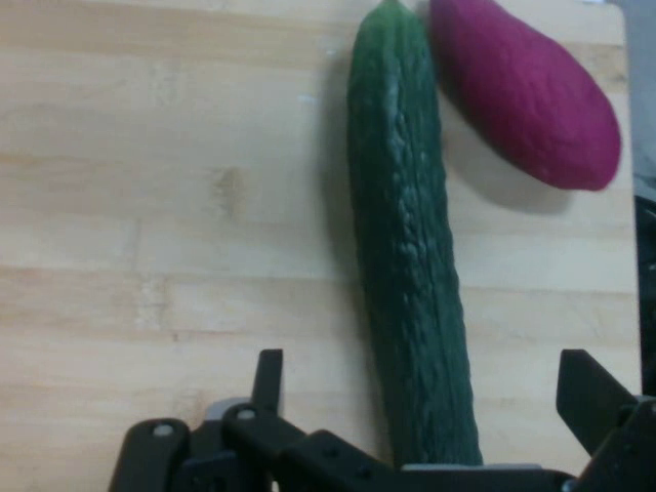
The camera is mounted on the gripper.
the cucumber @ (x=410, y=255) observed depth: 24 cm
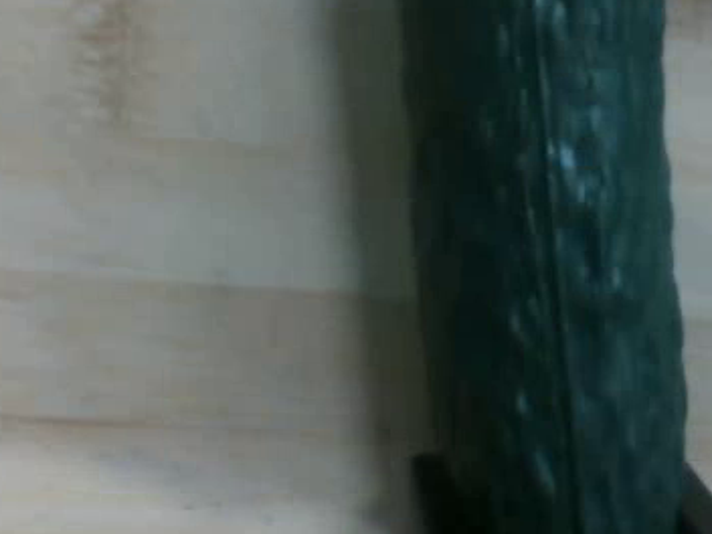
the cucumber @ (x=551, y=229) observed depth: 14 cm
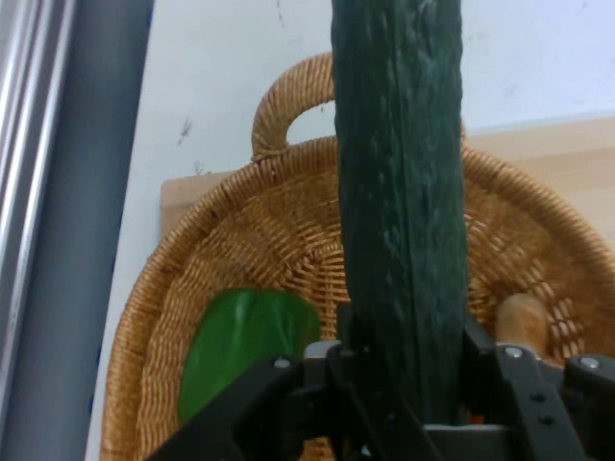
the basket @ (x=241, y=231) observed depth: 34 cm
